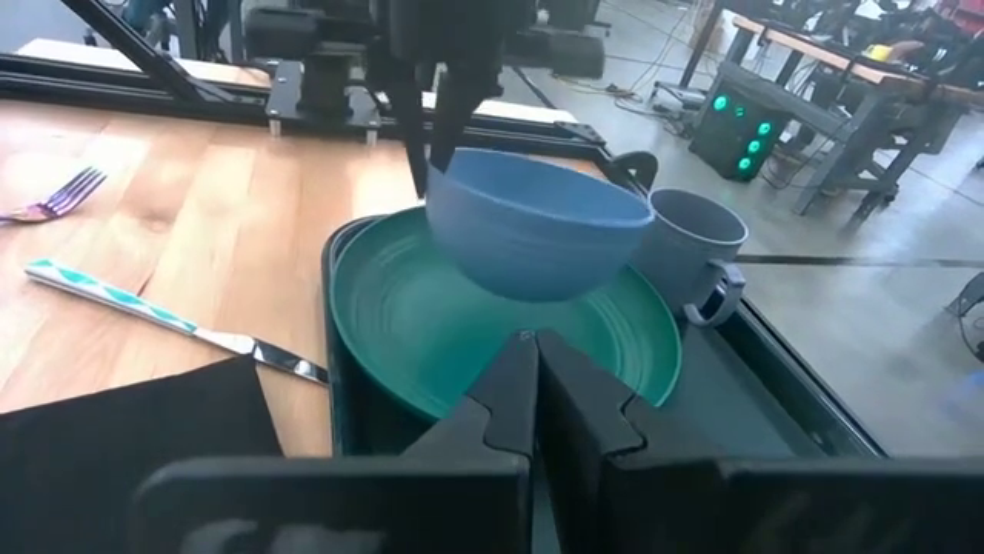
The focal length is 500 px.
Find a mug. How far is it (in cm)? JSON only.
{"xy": [688, 274], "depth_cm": 40.5}
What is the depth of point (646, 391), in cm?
33.1
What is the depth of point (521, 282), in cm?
27.9
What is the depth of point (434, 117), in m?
0.295
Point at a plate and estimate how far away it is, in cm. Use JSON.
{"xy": [425, 328], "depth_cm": 36.5}
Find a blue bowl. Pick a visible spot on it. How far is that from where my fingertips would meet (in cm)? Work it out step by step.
Where the fingertips would meet: pixel (539, 359), depth: about 10.9 cm
Blue bowl: pixel (538, 228), depth: about 25.8 cm
Ahead = object depth - fingertip depth = 25.8 - 10.9 = 14.9 cm
Right of the fingertips: about 1.4 cm
Down from the fingertips: about -4.2 cm
Straight-line distance = sqrt(ahead^2 + right^2 + down^2) = sqrt(14.9^2 + 1.4^2 + (-4.2)^2) = 15.5 cm
